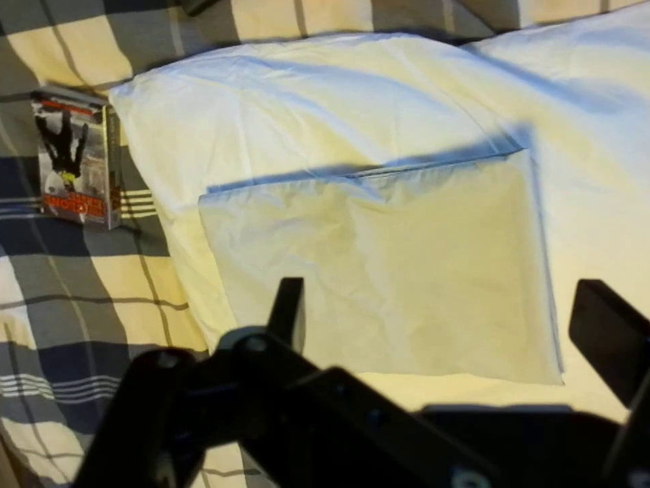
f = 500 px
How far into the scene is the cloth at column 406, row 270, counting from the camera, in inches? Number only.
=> 20.3
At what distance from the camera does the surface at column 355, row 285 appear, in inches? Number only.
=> 21.4
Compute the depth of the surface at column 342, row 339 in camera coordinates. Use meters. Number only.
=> 0.579
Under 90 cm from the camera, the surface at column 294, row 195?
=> yes
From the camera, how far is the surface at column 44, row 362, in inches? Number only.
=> 32.5
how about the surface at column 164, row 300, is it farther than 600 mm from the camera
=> yes
